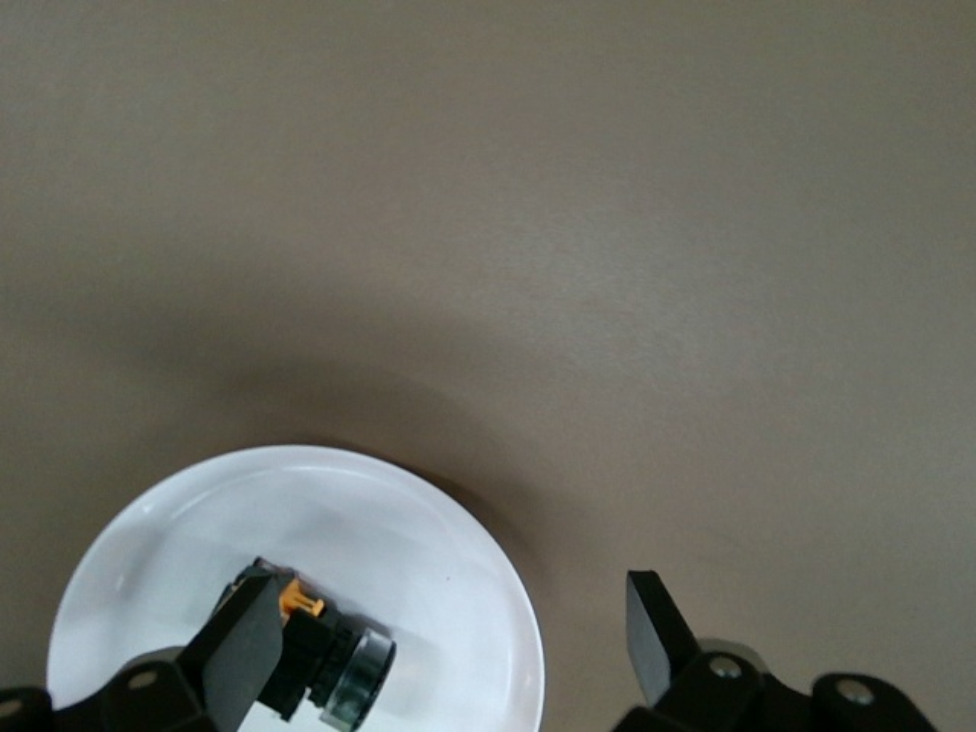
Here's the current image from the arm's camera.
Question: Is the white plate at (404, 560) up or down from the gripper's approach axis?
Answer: Down

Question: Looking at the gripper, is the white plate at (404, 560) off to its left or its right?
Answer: Left

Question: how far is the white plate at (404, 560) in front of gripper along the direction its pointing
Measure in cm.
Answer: Roughly 6.9 cm

